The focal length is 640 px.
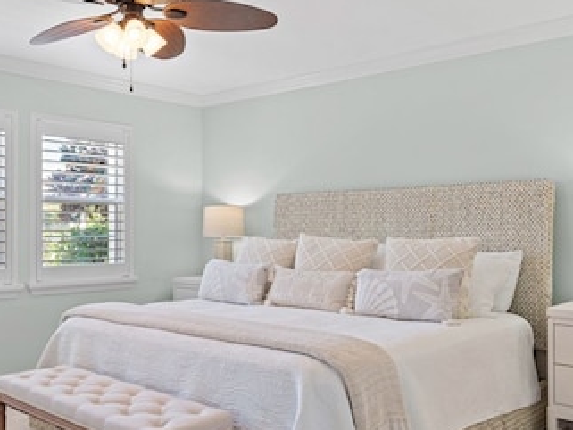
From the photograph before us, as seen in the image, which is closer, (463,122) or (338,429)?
(338,429)

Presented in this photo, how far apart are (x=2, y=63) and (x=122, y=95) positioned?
44.2 inches

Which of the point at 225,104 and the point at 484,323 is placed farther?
the point at 225,104

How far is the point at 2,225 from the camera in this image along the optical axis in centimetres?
437

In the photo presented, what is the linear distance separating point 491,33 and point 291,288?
80.0 inches

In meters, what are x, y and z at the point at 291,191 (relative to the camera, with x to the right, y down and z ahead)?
(0.03, -0.19, 5.37)

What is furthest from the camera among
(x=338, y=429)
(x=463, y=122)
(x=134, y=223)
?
(x=134, y=223)

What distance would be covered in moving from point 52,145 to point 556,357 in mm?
3624

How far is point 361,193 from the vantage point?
4835mm

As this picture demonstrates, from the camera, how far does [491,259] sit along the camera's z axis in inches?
160

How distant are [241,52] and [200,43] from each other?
348mm

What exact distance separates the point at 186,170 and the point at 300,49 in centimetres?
188

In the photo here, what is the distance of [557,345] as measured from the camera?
3608 millimetres

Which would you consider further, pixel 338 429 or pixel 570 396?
pixel 570 396

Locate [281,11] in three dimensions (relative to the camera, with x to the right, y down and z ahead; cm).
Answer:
(-4, -115, 365)

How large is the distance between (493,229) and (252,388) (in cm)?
229

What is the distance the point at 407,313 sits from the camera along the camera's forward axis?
3549 mm

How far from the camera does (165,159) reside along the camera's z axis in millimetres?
5640

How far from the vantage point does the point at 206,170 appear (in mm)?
5982

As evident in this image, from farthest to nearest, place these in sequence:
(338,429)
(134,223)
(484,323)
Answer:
(134,223)
(484,323)
(338,429)

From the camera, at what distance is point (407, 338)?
303 centimetres

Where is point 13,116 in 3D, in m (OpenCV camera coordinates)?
(-1.99, -0.72, 4.44)

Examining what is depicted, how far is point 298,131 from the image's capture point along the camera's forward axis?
17.5ft
